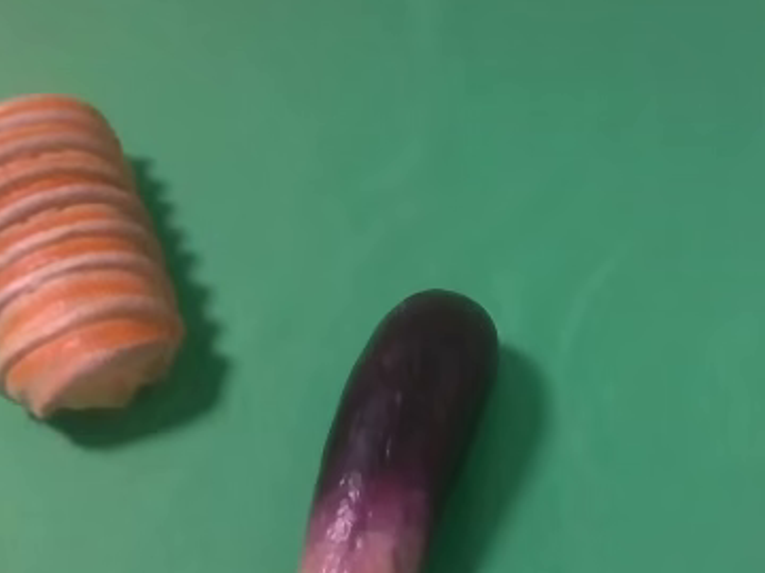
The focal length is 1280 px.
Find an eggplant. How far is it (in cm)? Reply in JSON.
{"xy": [419, 385], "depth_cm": 40.3}
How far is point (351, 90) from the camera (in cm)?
55.7
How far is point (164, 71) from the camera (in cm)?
56.4
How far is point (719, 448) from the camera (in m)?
0.432
